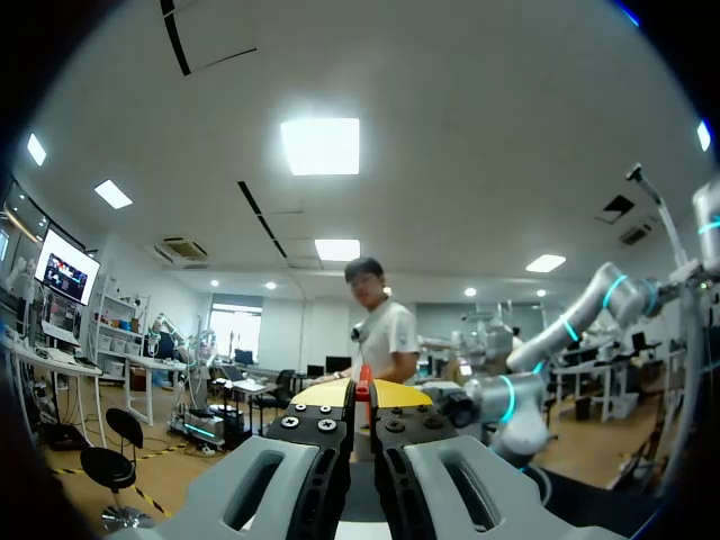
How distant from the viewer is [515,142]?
145.6 cm

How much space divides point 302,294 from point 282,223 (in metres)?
2.559

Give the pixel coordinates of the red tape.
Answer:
[363,383]

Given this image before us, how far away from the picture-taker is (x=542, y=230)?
264.2 cm

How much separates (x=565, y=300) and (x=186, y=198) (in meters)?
8.664

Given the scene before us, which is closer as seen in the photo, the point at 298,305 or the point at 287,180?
the point at 287,180

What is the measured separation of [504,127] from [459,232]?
1639mm

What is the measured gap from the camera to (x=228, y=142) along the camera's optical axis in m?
1.484

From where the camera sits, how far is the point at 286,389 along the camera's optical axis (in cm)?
274.7

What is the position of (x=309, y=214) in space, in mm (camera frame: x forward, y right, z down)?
(2558, -620, -714)

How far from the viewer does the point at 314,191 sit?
220.3cm

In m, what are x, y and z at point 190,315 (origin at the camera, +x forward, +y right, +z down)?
(4.534, -4.168, 0.896)

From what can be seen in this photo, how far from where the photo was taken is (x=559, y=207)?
212.6 cm

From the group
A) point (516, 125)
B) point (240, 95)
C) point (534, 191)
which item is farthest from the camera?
point (534, 191)

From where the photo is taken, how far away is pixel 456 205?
2.365m

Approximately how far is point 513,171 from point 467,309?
4.047m

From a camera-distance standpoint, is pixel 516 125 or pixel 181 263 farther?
pixel 181 263

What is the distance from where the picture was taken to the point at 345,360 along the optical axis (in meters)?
4.482
